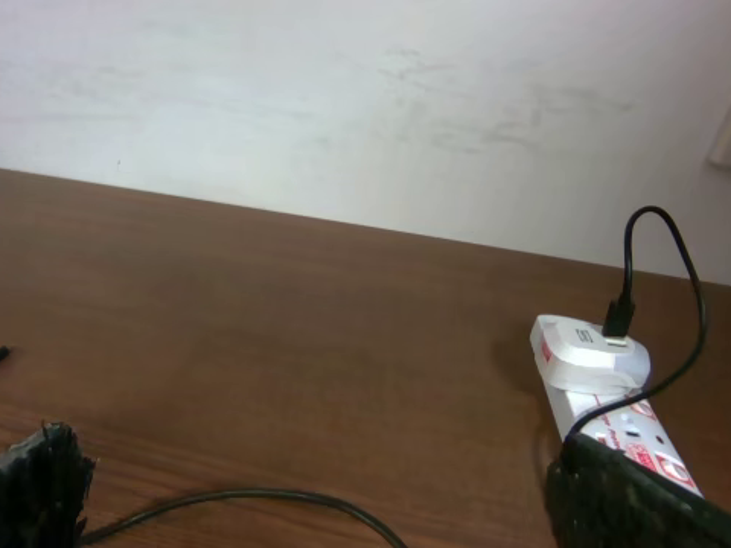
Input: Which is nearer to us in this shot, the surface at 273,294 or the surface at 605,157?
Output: the surface at 273,294
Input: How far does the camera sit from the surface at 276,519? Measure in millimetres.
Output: around 266 millimeters
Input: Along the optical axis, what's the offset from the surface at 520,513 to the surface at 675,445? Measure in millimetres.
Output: around 76 millimeters
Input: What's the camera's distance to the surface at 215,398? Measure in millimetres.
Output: around 336 millimeters
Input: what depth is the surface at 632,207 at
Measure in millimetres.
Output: around 604 millimeters
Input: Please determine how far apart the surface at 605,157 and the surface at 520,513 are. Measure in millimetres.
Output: around 429 millimeters
